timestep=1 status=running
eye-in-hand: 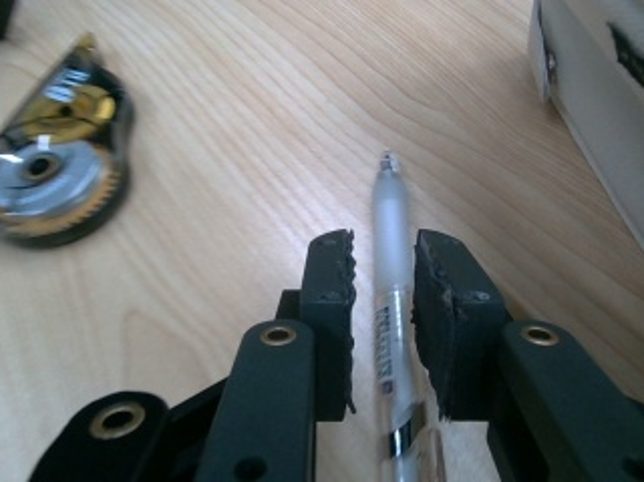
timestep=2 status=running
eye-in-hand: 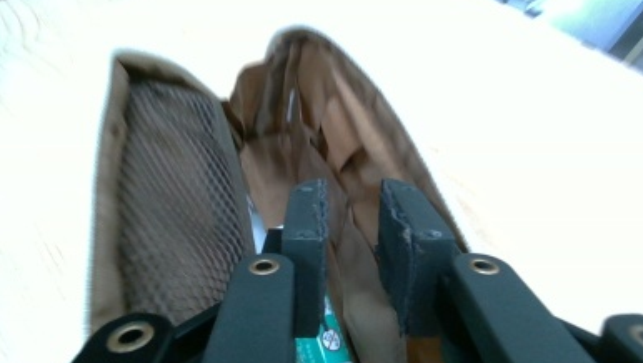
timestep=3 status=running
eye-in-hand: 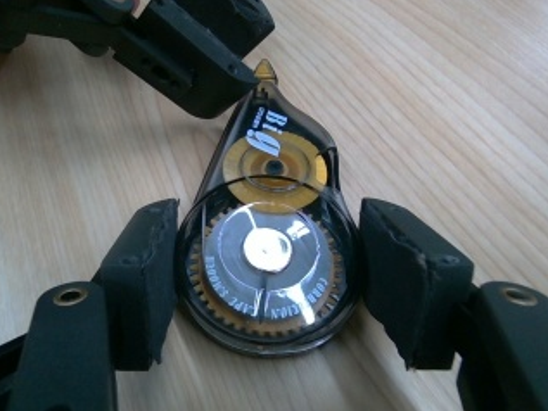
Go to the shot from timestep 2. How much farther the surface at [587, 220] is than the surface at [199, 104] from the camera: 0.042 meters.
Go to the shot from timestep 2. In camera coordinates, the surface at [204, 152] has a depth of 0.160 meters.
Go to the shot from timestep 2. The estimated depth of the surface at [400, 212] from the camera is 0.086 meters.
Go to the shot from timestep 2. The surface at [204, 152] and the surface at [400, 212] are 0.104 meters apart.
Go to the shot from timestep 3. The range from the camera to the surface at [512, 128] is 0.143 meters.
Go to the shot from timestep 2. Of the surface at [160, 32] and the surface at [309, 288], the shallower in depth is the surface at [309, 288].
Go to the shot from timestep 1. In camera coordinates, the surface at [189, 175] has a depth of 0.159 meters.
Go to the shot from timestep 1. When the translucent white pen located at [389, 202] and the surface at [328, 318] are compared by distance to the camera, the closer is the surface at [328, 318].
